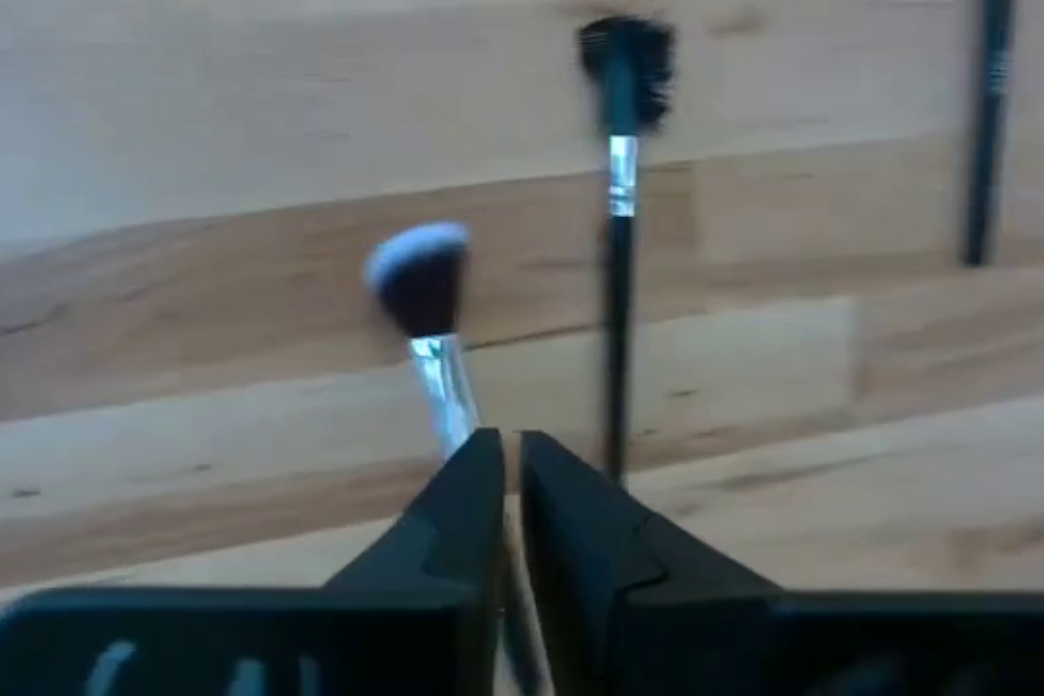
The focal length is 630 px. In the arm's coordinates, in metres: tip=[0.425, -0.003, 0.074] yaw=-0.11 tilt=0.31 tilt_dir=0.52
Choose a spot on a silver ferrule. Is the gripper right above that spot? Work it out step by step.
Silver ferrule: at (457, 405)
Spot straight below the gripper: (441, 387)
Error right in the image ≈ 0.004 m
Error up in the image ≈ -0.006 m
Image right, in the arm's axes = (cos(yaw), sin(yaw)) = (cos(-0.11), sin(-0.11)) = (0.994, -0.110)
Image up, in the arm's axes = (-sin(yaw), cos(yaw)) = (0.110, 0.994)
Move = error right × image right + error up × image up = 0.004 × (0.994, -0.110) + (-0.006) × (0.110, 0.994) = (0.003, -0.006) m
Goal = tip + move = (0.425, -0.003) + (0.003, -0.006) = (0.428, -0.009) m
Length of the move = √(0.003² + (-0.006)²) = 0.007 m
Lined up (within 0.02 m)? 0.007 < 0.02, so yes
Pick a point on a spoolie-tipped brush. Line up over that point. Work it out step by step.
Spoolie-tipped brush: at (617, 231)
Spot straight below the gripper: (441, 387)
Error right in the image ≈ 0.047 m
Error up in the image ≈ 0.041 m
Image right, in the arm's axes = (cos(yaw), sin(yaw)) = (cos(-0.11), sin(-0.11)) = (0.994, -0.110)
Image up, in the arm's axes = (-sin(yaw), cos(yaw)) = (0.110, 0.994)
Move = error right × image right + error up × image up = 0.047 × (0.994, -0.110) + 0.041 × (0.110, 0.994) = (0.051, 0.036) m
Goal = tip + move = (0.425, -0.003) + (0.051, 0.036) = (0.476, 0.033) m
Length of the move = √(0.051² + 0.036²) = 0.062 m
Lined up before moving (within 0.02 m)? 0.062 ≥ 0.02, so no
